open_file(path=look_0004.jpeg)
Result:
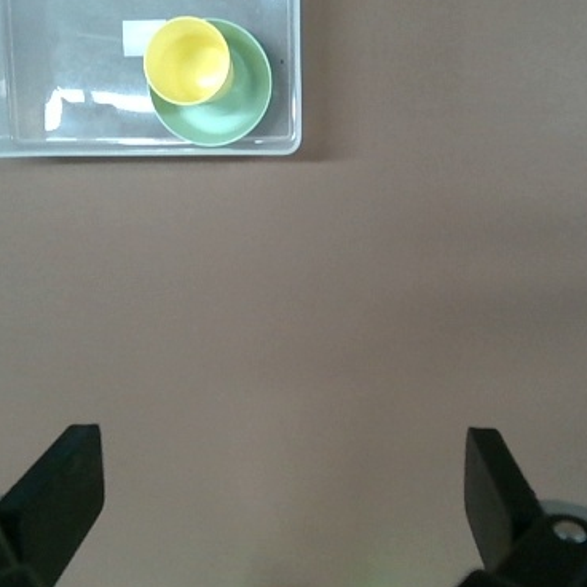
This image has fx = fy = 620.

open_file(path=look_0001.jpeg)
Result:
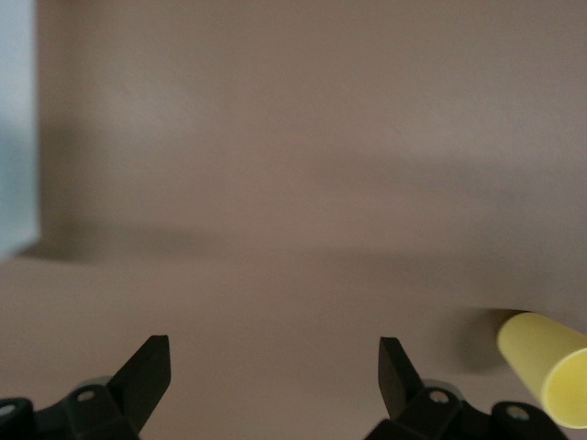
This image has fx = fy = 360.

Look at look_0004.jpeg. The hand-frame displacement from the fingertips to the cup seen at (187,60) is 10.7 cm to the left, 17.8 cm up and 38.5 cm forward.
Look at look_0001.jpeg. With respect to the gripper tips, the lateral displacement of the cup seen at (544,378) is 21.5 cm to the right.
